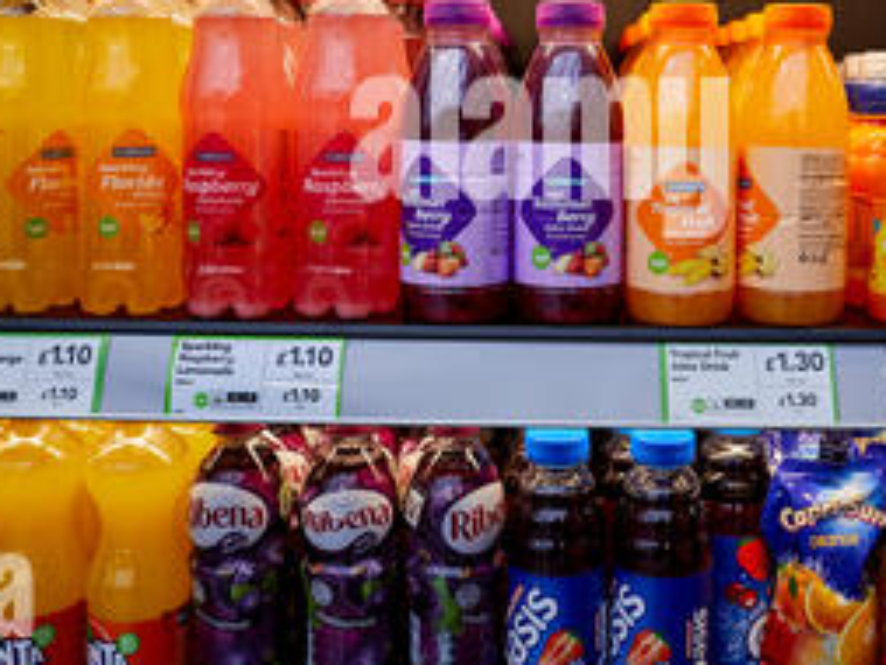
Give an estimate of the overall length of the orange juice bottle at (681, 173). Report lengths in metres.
0.198m
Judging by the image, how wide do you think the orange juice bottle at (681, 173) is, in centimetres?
6.7cm
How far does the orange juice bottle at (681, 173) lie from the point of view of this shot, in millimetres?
771mm
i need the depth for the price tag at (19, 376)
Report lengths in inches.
28.9in
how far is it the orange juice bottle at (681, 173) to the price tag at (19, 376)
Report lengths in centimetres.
41.3cm
